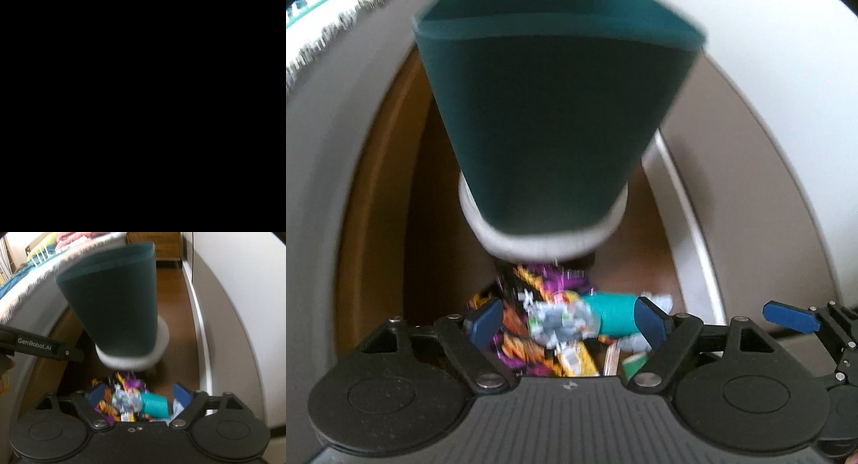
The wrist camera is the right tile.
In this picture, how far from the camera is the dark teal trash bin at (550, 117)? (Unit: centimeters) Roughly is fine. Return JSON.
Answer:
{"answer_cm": 17}
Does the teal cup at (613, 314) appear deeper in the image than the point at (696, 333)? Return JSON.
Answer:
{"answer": true}
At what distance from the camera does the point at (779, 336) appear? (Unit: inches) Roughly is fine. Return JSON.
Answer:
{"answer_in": 10}
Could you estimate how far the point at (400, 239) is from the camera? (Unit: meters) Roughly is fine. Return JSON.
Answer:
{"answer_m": 0.34}
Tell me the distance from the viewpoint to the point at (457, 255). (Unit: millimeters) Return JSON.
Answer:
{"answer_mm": 480}
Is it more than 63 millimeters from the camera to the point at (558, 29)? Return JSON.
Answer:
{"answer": true}
